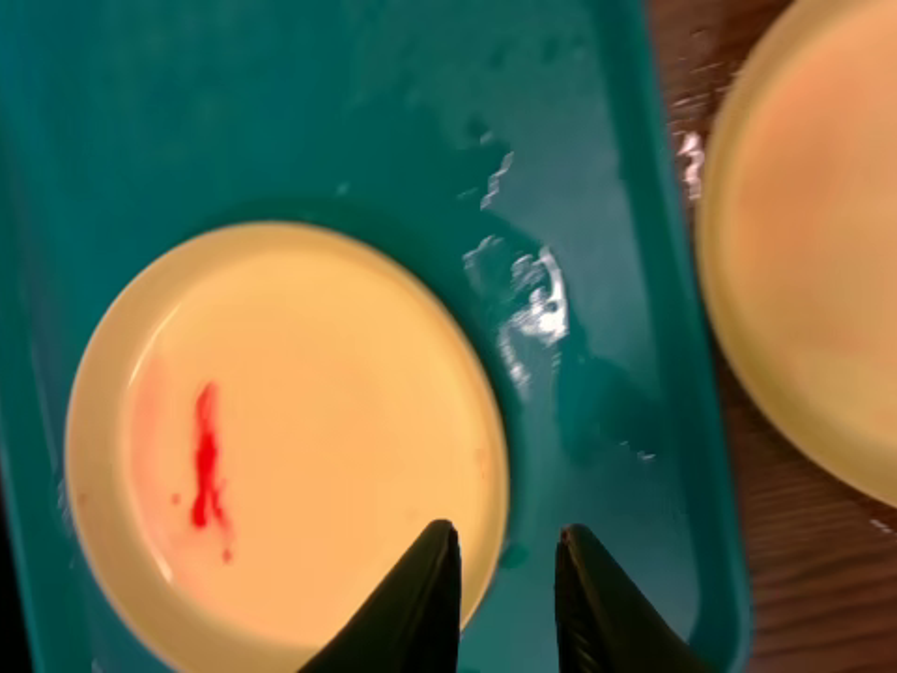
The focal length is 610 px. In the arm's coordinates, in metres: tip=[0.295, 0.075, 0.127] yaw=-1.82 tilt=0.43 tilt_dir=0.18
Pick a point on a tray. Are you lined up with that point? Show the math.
Tray: pixel (438, 128)
Spot straight below the gripper: (572, 416)
Error right in the picture ≈ -0.052 m
Error up in the picture ≈ 0.107 m
Picture right, in the arm's axes = (cos(yaw), sin(yaw)) = (cos(-1.82), sin(-1.82)) = (-0.247, -0.969)
Picture up, in the arm's axes = (-sin(yaw), cos(yaw)) = (0.969, -0.247)
Move = error right × picture right + error up × picture up = -0.052 × (-0.247, -0.969) + 0.107 × (0.969, -0.247) = (0.117, 0.024) m
Target = tip + move = (0.295, 0.075) + (0.117, 0.024) = (0.412, 0.099) m
Distance to move = √(0.117² + 0.024²) = 0.119 m
Lined up (within 0.02 m)? 0.119 ≥ 0.02, so no
